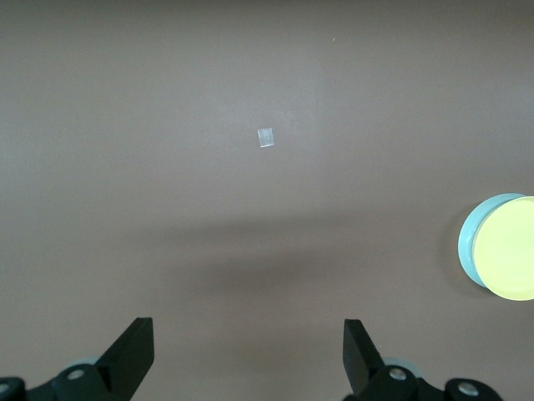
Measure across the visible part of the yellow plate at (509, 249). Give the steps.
Physical size ≈ 16.1 cm
Edge pixels: (503, 205), (503, 296)
Apparent size = 296 − 205 = 91 px
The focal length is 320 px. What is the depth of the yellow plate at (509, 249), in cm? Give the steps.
Depth = focal length × physical size ÷ apparent size = 320 × 16.1 ÷ 91 = 56.6 cm
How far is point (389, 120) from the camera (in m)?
0.55
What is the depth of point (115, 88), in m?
0.53
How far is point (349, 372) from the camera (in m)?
0.14
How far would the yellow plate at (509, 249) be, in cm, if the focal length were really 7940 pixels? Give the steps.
Depth = focal length × physical size ÷ apparent size = 7940 × 16.1 ÷ 91 = 1404.8 cm
